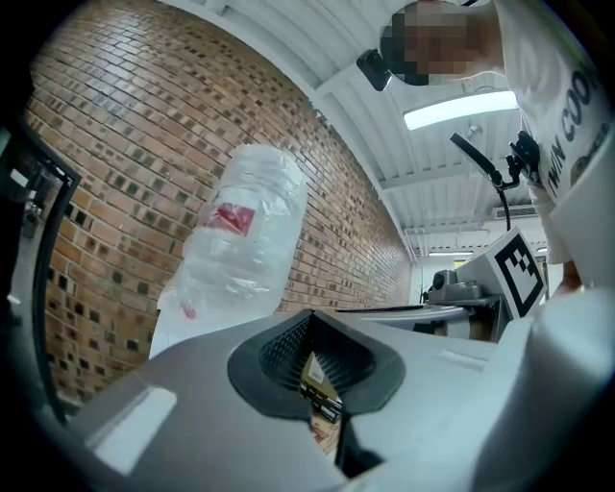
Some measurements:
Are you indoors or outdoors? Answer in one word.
Indoors
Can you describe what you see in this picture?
A fisheye view shows a dark gripper tip on a pale grey surface, with a large plastic-wrapped bundle by a brick wall, and a person in a white shirt beside some equipment under a white ceiling.
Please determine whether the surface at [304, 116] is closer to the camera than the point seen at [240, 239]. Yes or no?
no
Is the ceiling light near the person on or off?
It looks switched on
